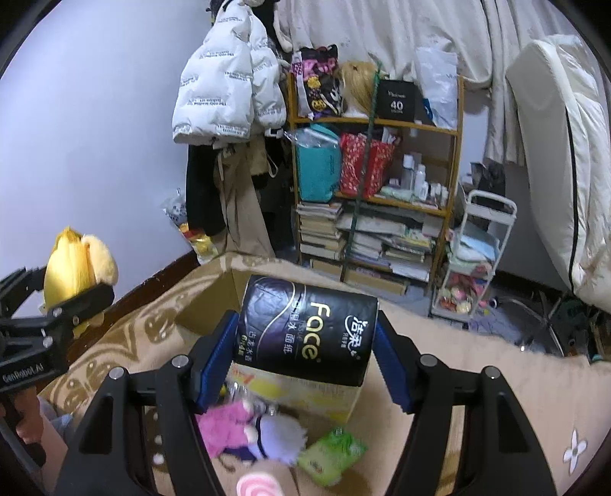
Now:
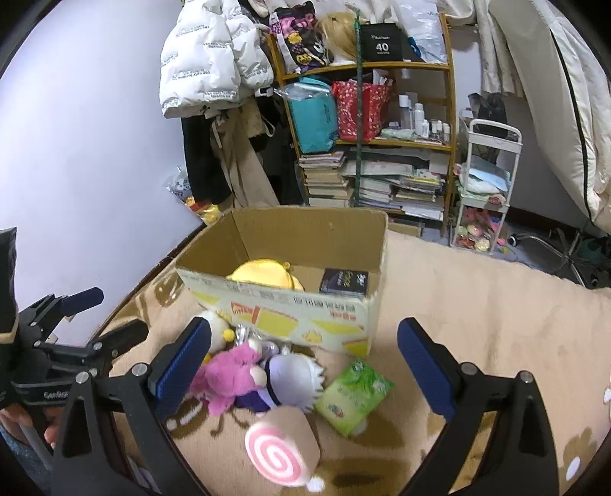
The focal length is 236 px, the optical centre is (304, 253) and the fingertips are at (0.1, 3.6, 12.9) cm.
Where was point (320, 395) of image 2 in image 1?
[303, 452]
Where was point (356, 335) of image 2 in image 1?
[339, 407]
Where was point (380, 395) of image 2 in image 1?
[355, 456]
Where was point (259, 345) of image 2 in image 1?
[251, 405]
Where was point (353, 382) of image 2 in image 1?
[332, 444]
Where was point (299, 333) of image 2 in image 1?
[288, 398]
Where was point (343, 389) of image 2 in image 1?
[324, 449]
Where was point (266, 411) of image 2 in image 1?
[253, 461]
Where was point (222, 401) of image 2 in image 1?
[214, 449]
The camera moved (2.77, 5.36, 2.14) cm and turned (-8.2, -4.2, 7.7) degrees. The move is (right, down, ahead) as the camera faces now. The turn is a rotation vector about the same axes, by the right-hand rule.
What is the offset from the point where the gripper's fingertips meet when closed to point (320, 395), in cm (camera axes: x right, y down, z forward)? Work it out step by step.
In image 1: (303, 452)
Lens distortion: too large to triangulate
Depth by eye ≈ 21.0 cm
Right of the camera ≈ 1.7 cm
Down from the camera ≈ 14.5 cm
From the fingertips = (right, down, depth) - fingertips = (1.7, 14.5, 21.0) - (0.1, 3.6, 12.9) = (1.6, 10.9, 8.1) cm
Would the fingertips close on that exact spot? no
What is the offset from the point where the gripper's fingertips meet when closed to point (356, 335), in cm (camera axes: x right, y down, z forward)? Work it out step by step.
In image 1: (339, 407)
Lens distortion: too large to triangulate
Depth by eye ≈ 22.2 cm
Right of the camera ≈ 5.2 cm
Down from the camera ≈ 8.2 cm
From the fingertips = (right, down, depth) - fingertips = (5.2, 8.2, 22.2) - (0.1, 3.6, 12.9) = (5.1, 4.6, 9.3) cm
Would the fingertips close on that exact spot? no
